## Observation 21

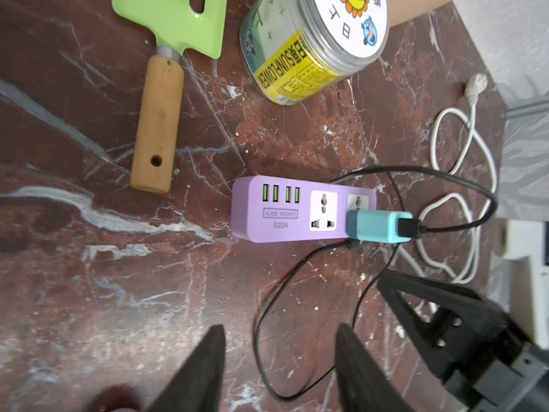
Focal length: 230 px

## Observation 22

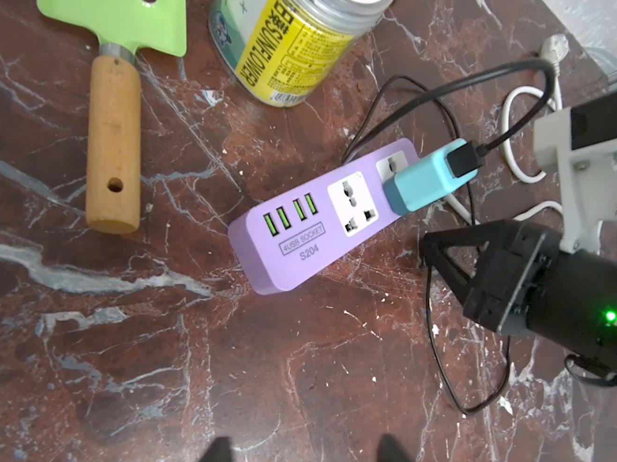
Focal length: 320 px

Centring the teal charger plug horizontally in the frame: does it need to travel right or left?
left
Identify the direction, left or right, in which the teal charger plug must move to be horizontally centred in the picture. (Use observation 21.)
left
